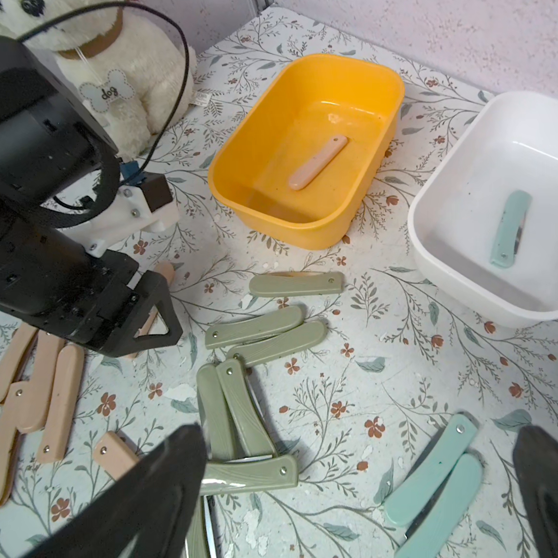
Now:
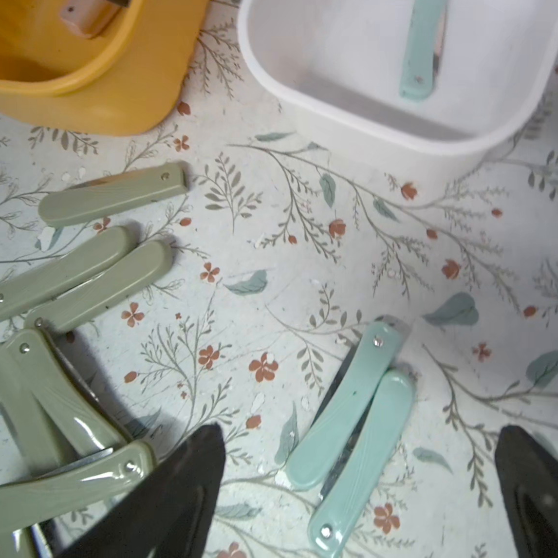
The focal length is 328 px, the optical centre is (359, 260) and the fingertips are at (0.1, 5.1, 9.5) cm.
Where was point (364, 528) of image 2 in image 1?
out of view
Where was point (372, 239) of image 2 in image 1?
[460, 354]
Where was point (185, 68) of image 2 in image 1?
[353, 216]
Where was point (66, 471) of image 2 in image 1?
[241, 463]
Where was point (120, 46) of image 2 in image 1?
[339, 213]
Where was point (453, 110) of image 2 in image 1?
[525, 281]
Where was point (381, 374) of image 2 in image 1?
[459, 454]
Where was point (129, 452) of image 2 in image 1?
[284, 460]
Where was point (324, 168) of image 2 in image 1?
[432, 298]
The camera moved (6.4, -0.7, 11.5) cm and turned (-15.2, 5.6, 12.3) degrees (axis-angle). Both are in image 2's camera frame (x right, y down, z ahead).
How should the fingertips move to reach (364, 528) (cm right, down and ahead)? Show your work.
Match in image 1: out of view, so can't triangulate
Depth ≈ 18.5 cm
Right of the camera ≈ 0.2 cm
Down from the camera ≈ 14.2 cm
Offset = (right, down, depth) − fingertips = (0.2, 14.2, 18.5) − (0.1, 5.1, 9.5) = (0.1, 9.1, 9.0) cm
If I closed now, would that point be between the fingertips? no
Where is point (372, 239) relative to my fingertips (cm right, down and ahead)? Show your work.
Match in image 1: (460, 354)
Lens distortion: small
Without the rotation = (460, 354) rotated by (15.2, -5.6, -12.3) degrees = (431, 245)
Shift in x = 431 − 372 = 59 px
Pixels from centre = 431 − 359 = 72 px
Depth = (focal length × move right − pixels from centre × move ahead) / shift = (328 × 6.4 − 72 × 11.5) / 59 = (2099.2 − 828) / 59 = 1271.2 / 59 = 21.5 cm
Right of the camera = (x − centre x) × depth / focal length = (372 − 359) × 21.5 / 328 = 0.9 cm
Down from the camera = (y − centre y) × depth / focal length = (239 − 260) × 21.5 / 328 = -1.4 cm
Offset = (right, down, depth) − fingertips = (0.9, -1.4, 21.5) − (0.1, 5.1, 9.5) = (0.8, -6.5, 12.0) cm
If I closed now, would that point be between the fingertips? no
